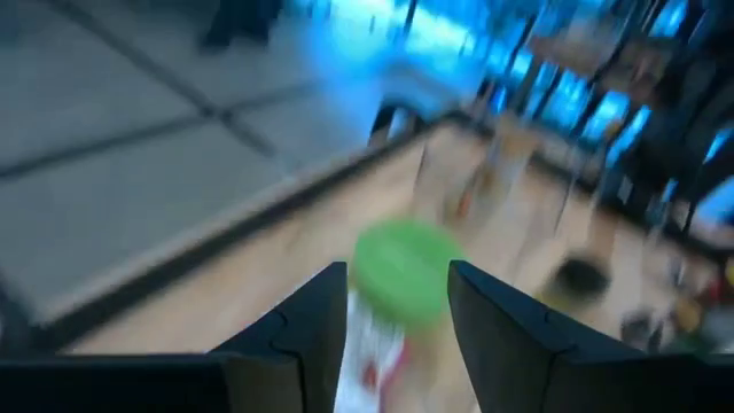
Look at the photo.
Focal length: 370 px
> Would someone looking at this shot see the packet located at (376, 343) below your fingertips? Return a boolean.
True
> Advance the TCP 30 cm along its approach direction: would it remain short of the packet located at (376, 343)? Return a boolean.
False
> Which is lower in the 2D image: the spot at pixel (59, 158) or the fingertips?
The fingertips
